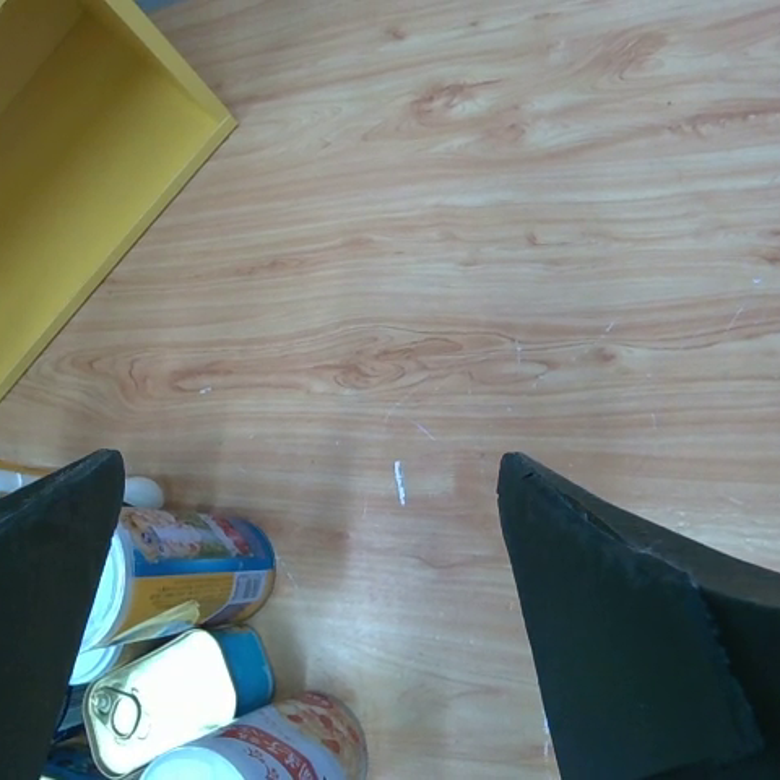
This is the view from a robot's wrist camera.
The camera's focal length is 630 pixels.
Question: When adding a border on one side to centre the can at (168, 561), which side gets the border, right or left?
a. left
b. right
Answer: a.

Question: Relative to the can at (168, 561), does the gripper go toward or away from it when sliding slightly left in the camera's view?
a. toward
b. away from
Answer: a.

Question: Would pulling the gold tin at (171, 697) to the left bring it closer to the centre of the photo?
a. yes
b. no
Answer: b.

Question: In photo terms, if a rope tied to the gold tin at (171, 697) is pulled rightwards, does the gold tin at (171, 697) move away from the centre or toward the centre?
a. toward the centre
b. away from the centre
Answer: a.

